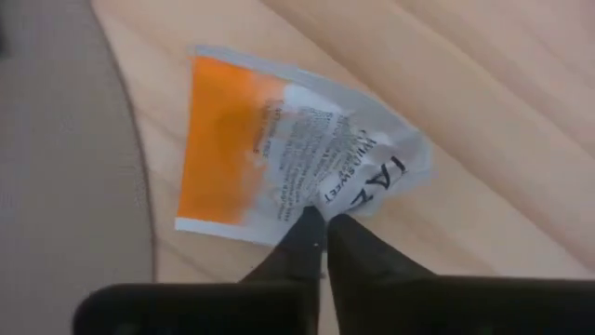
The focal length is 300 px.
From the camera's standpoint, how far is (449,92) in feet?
0.329

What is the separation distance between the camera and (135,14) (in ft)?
0.327

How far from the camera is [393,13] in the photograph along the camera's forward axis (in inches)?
3.81

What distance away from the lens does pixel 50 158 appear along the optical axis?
108 mm

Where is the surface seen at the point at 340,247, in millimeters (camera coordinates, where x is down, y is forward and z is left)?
(21, 80, -12)

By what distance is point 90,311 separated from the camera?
35 mm

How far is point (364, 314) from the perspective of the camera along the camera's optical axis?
64 mm

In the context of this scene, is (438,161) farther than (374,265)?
Yes

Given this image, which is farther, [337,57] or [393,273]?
[337,57]

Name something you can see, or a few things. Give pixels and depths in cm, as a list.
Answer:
- orange-and-white tea packet (270,148): 9.9 cm

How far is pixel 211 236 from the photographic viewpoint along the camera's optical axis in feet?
0.368

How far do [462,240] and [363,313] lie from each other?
65mm

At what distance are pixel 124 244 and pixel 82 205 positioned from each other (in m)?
0.021

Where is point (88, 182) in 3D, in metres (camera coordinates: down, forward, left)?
(0.005, 0.109, 0.075)

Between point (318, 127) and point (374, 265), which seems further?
point (318, 127)

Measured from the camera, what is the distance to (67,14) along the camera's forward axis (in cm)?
9.9

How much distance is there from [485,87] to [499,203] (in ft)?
0.135
